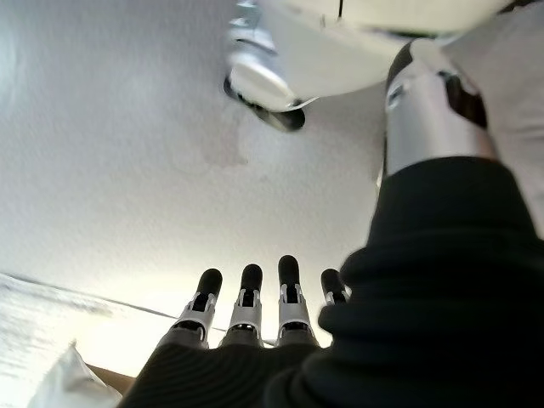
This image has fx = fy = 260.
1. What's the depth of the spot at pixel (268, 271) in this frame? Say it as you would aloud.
seventy centimetres
